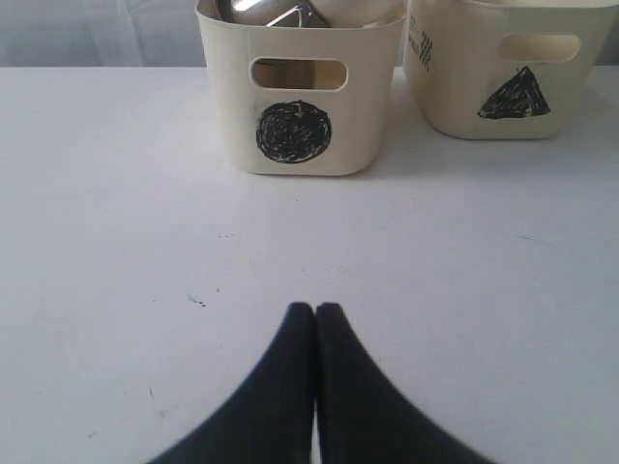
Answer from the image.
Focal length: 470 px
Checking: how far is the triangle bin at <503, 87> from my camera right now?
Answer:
~46.3 cm.
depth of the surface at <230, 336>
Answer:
~30.3 cm.
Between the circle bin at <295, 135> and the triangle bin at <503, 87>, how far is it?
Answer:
~21.2 cm.
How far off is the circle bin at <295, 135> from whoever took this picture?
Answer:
~41.6 cm.
